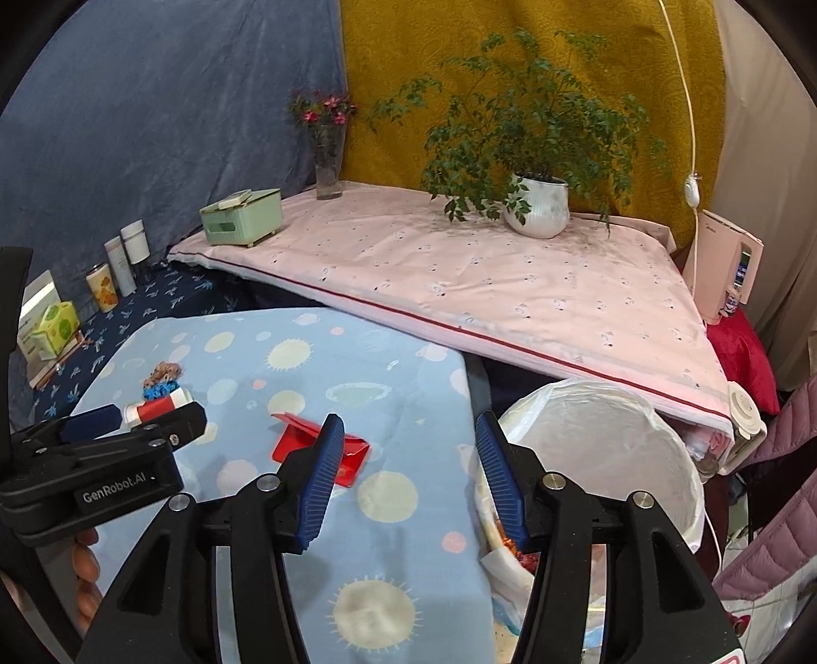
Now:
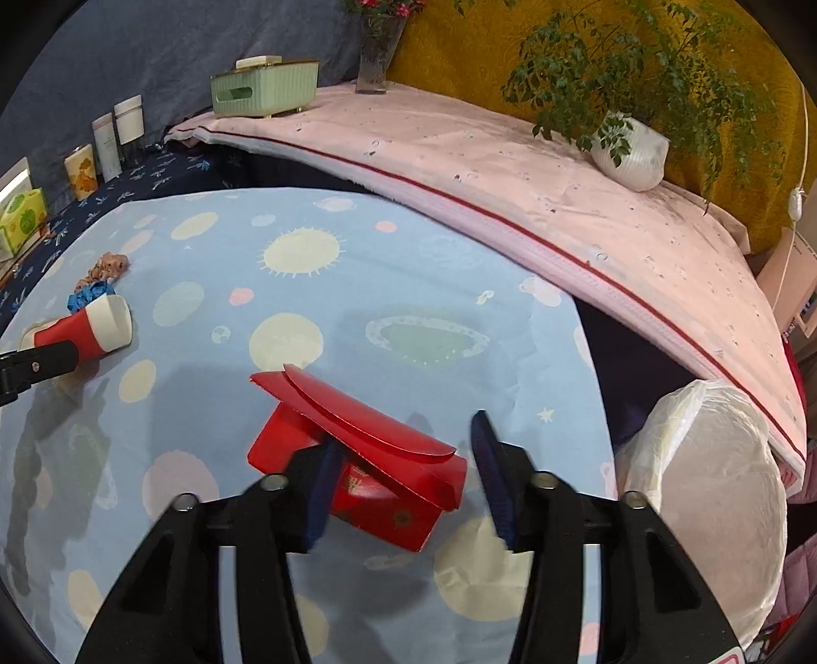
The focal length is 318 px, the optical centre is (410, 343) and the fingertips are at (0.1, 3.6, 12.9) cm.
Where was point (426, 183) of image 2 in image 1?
[357, 296]
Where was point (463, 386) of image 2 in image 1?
[373, 413]
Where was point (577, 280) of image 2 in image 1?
[455, 340]
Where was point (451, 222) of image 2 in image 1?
[376, 320]
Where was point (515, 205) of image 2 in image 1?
[412, 301]
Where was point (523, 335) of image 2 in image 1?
[411, 382]
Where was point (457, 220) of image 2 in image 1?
[378, 318]
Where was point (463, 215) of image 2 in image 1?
[381, 315]
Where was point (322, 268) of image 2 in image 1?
[302, 363]
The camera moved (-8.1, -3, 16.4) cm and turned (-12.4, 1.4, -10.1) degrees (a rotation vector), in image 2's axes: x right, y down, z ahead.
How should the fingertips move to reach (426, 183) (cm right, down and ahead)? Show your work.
In image 1: (357, 296)
Lens distortion: small
Corrected for the turn = (357, 296) rotated by (12.4, -1.4, 10.1) degrees = (361, 212)
Shift in x = 361 - 426 = -65 px
Pixels from centre = 361 - 410 = -49 px
Depth = (focal length * move right - pixels from centre * move ahead) / shift = (318 * (-8.1) - (-49) * 16.4) / (-65) = (-2575.8 - (-803.6)) / (-65) = -1772.2 / (-65) = 27.3 cm
Right of the camera ~ 1.5 cm
Down from the camera ~ -15.2 cm
Offset = (right, down, depth) - fingertips = (1.5, -15.2, 27.3) - (0.1, 3.6, 12.9) = (1.4, -18.8, 14.4) cm
Would closing now pinch that exact spot? no
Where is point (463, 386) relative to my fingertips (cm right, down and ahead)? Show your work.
In image 1: (373, 413)
Lens distortion: small
Corrected for the turn = (373, 413) rotated by (12.4, -1.4, 10.1) degrees = (360, 335)
Shift in x = 360 - 463 = -103 px
Pixels from centre = 360 - 410 = -50 px
Depth = (focal length * move right - pixels from centre * move ahead) / shift = (318 * (-8.1) - (-50) * 16.4) / (-103) = (-2575.8 - (-820)) / (-103) = -1755.8 / (-103) = 17.0 cm
Right of the camera = (x - centre x) * depth / focal length = (463 - 410) * 17.0 / 318 = 2.8 cm
Down from the camera = (y - centre y) * depth / focal length = (386 - 343) * 17.0 / 318 = 2.3 cm
Offset = (right, down, depth) - fingertips = (2.8, 2.3, 17.0) - (0.1, 3.6, 12.9) = (2.7, -1.3, 4.1) cm
Would closing now pinch that exact spot? no
